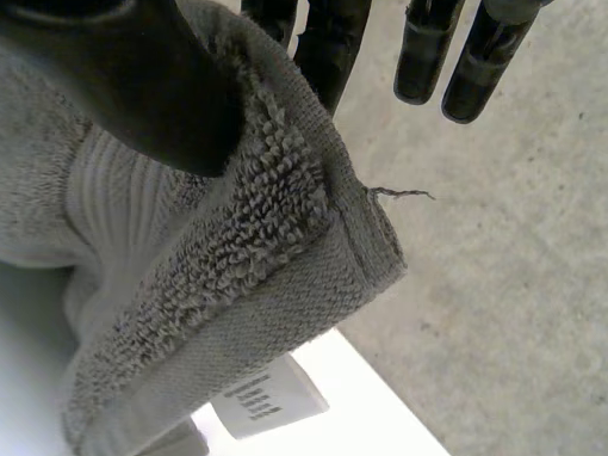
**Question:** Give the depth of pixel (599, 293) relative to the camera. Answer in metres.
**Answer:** 0.613 m.

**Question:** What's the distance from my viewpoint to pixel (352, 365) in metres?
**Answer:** 0.704 m.

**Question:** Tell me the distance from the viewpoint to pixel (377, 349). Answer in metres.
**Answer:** 0.726 m.

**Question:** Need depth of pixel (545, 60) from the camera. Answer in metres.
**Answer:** 0.609 m.

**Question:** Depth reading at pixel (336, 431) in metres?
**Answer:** 0.596 m.

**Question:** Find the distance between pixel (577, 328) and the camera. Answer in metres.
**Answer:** 0.626 m.

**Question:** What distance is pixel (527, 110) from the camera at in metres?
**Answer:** 0.623 m.

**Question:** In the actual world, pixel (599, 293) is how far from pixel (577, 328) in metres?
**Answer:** 0.054 m.

